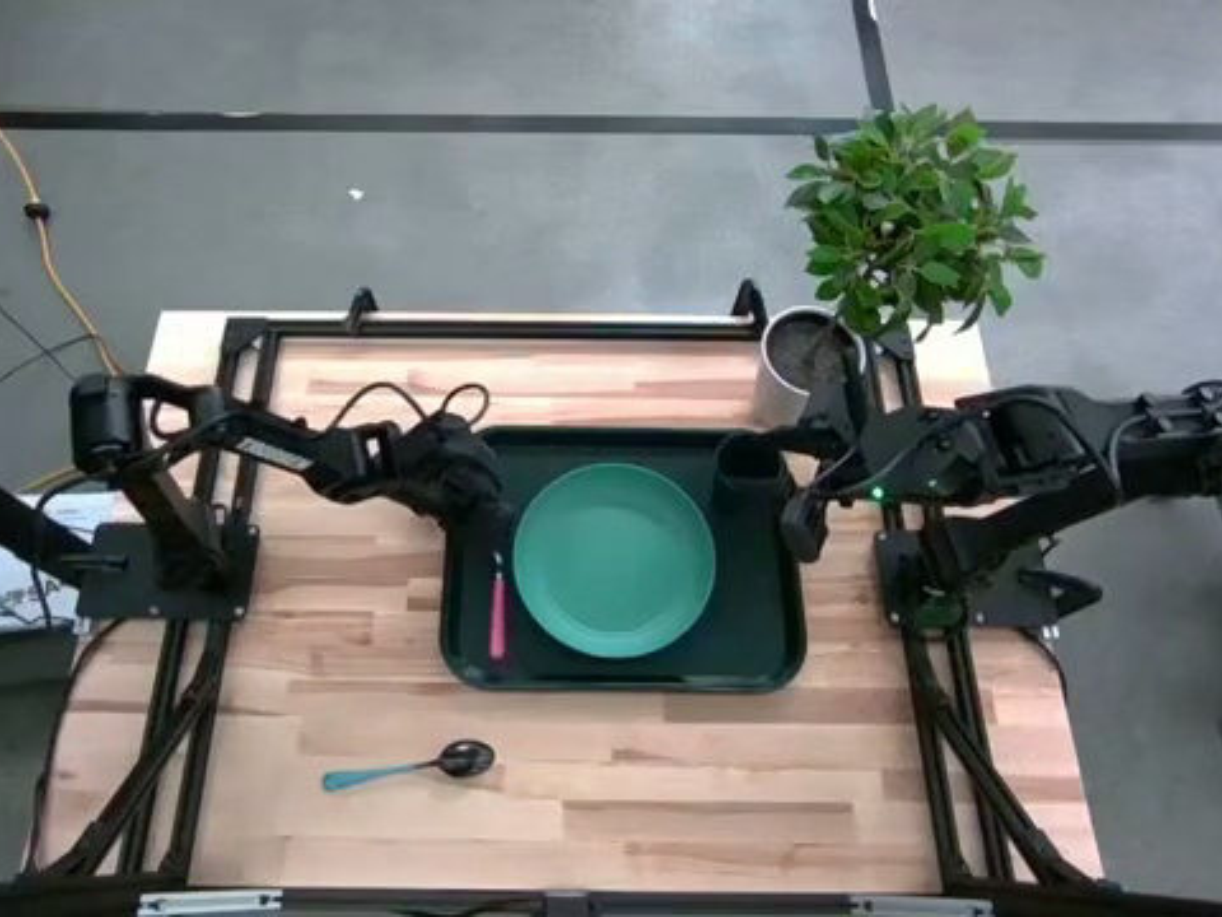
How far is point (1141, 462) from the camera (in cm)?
76.1
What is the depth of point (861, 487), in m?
0.681
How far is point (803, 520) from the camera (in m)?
0.658
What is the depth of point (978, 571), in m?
0.885
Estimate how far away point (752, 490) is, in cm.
74.5
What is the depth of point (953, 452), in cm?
56.5
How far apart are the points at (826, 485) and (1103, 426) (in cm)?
20.7
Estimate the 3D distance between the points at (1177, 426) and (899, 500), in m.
0.217
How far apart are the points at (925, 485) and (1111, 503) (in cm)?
34.0
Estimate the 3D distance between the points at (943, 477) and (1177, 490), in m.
0.331
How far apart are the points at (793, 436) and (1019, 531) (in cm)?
29.6
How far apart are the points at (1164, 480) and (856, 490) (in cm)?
31.2
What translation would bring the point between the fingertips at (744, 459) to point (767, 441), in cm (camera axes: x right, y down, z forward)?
2.4, -1.7, 0.7
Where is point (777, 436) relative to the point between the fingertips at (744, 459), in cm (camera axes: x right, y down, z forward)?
3.1, -2.2, -0.4
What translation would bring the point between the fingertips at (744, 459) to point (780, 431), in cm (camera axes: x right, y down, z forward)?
3.1, -2.6, -1.0
